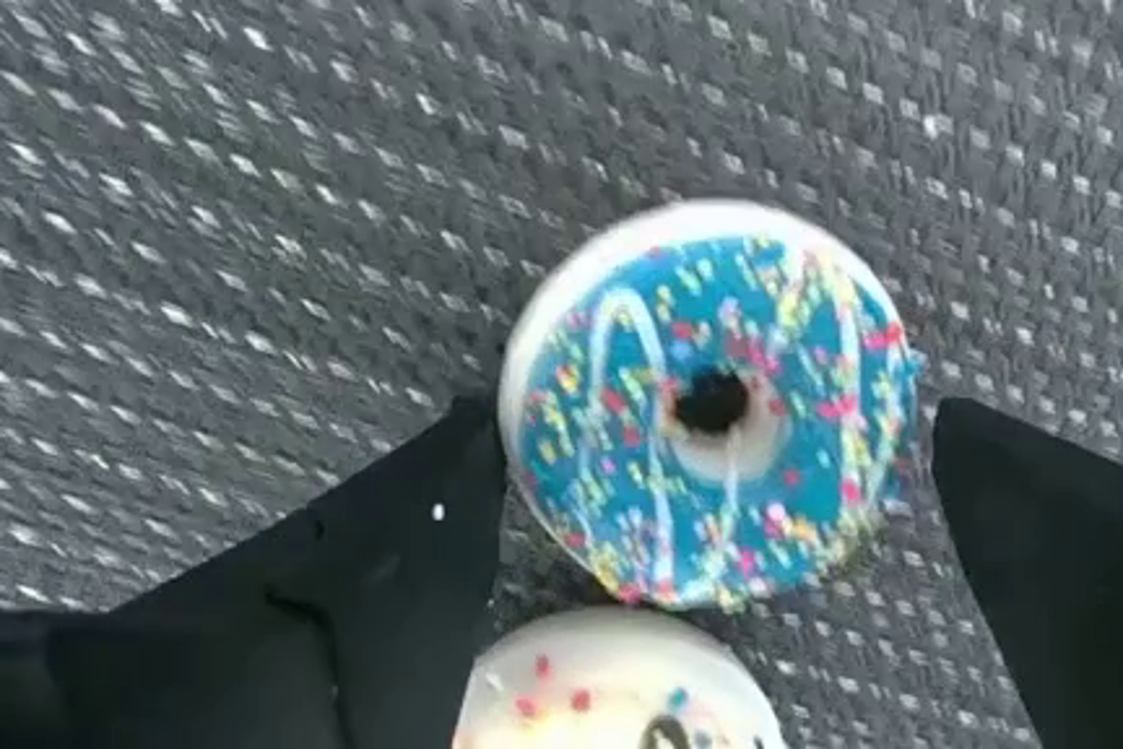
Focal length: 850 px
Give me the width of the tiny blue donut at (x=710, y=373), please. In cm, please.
About 4.8 cm across.
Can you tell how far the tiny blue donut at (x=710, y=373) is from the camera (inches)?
That's 3.9 in.
